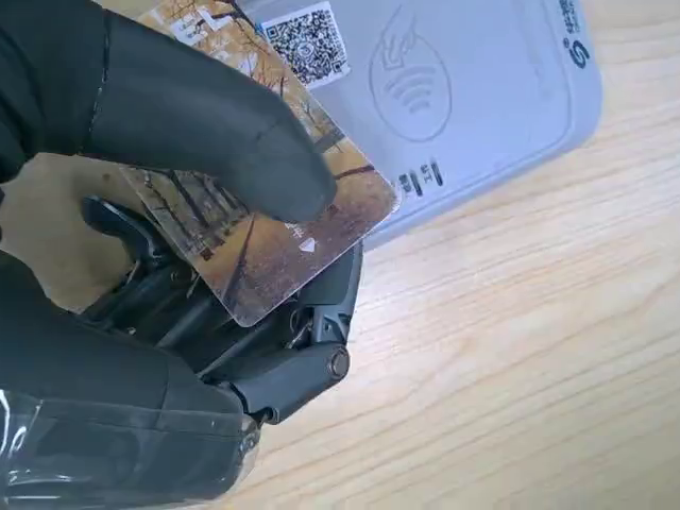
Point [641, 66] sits 19 centimetres from the camera.
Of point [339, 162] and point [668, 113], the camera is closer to point [339, 162].
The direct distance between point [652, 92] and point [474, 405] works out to 15 centimetres.
